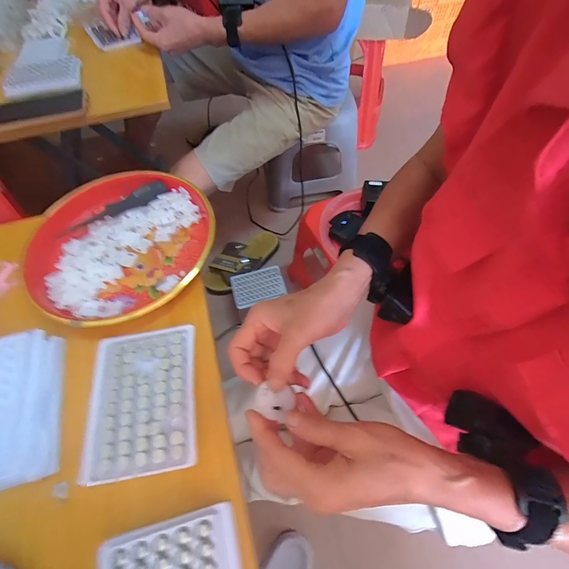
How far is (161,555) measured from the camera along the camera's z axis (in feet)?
0.74

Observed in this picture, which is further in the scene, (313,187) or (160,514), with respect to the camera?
(313,187)

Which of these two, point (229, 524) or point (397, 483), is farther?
point (229, 524)

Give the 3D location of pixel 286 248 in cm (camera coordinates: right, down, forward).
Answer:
(0.7, -11.8, 102.5)

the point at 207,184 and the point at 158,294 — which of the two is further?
the point at 207,184

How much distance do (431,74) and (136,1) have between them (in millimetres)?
1816

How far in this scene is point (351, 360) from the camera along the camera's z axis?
1.398ft

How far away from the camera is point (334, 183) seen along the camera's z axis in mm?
1031

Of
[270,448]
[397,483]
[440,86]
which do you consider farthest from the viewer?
[440,86]

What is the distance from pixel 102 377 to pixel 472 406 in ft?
1.09

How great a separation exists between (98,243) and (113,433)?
22.4 cm

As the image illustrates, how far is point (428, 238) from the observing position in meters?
0.27

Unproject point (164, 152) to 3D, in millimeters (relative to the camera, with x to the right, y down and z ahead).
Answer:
(-477, -525, 1250)

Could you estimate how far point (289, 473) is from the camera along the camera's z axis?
0.21 meters

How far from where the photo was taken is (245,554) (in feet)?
0.77

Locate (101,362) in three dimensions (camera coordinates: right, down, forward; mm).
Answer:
(-183, 78, 316)

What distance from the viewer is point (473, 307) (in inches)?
9.69

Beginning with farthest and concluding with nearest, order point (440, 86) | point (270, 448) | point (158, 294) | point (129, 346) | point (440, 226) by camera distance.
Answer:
point (440, 86) > point (158, 294) > point (129, 346) > point (440, 226) > point (270, 448)

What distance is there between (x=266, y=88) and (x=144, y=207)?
0.48m

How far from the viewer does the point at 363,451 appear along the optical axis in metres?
0.21

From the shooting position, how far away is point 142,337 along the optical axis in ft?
1.08

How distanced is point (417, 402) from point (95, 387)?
0.32 meters

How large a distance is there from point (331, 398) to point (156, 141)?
1.15 meters
